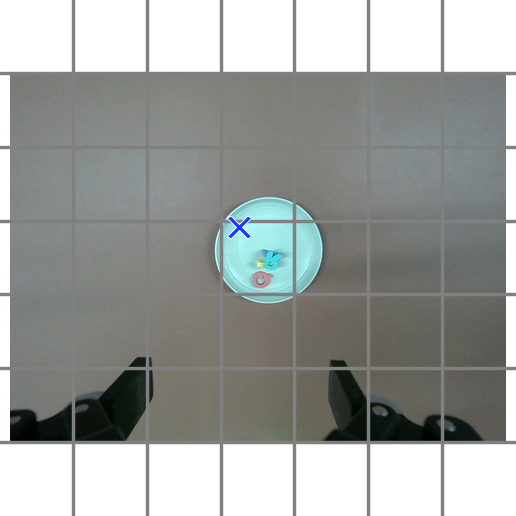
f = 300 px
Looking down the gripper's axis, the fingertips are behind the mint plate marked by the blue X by 41.5 cm.
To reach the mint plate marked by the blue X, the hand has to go left.
